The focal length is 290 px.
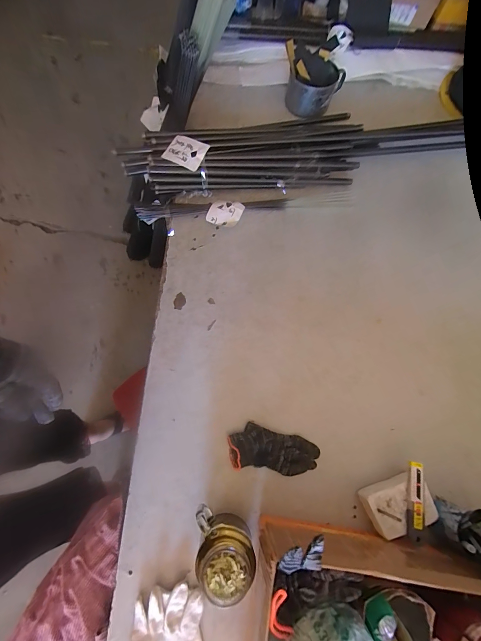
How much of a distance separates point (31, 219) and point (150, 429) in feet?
4.205

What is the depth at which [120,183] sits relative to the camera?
139.0 centimetres

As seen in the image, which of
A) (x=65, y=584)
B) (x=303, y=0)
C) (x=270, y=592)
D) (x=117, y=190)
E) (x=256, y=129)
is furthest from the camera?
(x=117, y=190)

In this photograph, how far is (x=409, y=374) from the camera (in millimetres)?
608

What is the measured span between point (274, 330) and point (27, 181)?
1.562 m

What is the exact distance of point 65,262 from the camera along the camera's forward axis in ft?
4.204

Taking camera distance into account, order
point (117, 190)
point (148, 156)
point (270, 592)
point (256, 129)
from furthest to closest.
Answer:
point (117, 190), point (256, 129), point (148, 156), point (270, 592)

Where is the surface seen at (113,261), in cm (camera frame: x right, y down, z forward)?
(-57.5, -26.9, 130.2)

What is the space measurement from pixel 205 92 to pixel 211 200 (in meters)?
0.369

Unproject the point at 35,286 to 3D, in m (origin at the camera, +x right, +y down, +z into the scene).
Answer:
(-0.878, -0.144, 1.230)

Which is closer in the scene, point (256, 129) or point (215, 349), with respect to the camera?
point (215, 349)

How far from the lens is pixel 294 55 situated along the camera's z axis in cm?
78.7

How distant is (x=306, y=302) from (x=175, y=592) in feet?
1.931

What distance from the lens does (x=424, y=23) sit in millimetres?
925

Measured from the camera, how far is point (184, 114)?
0.784 metres

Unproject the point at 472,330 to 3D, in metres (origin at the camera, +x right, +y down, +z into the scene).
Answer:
(0.510, 0.022, 0.631)

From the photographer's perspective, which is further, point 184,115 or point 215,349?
point 184,115

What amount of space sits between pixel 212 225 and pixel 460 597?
2.506 ft

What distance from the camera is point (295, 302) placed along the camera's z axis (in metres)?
0.669

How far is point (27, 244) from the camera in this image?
130.3 cm

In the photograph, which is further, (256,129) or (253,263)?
(256,129)

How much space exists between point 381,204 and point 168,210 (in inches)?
21.45

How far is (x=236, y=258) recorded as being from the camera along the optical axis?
0.697 meters
